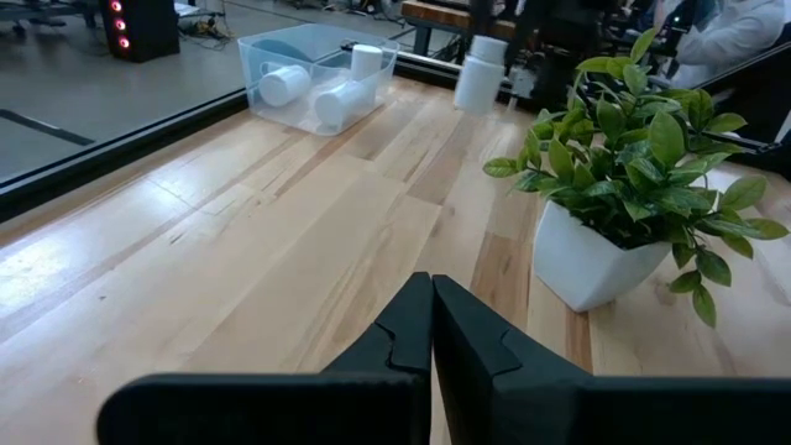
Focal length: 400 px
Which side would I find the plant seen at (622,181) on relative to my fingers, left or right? Right, I think.
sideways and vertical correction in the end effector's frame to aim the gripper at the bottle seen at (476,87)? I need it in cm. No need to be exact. Move 7 cm to the right and 5 cm up.
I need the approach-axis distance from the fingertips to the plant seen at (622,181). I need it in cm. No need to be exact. Approximately 13 cm.
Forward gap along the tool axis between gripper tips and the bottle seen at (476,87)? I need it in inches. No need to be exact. About 14 in, forward only.
